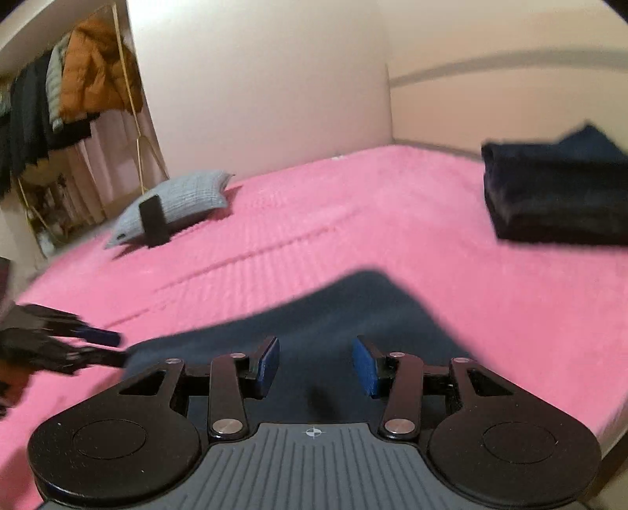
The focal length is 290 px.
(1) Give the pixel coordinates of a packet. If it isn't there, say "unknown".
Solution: unknown
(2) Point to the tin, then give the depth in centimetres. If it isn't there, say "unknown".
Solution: unknown
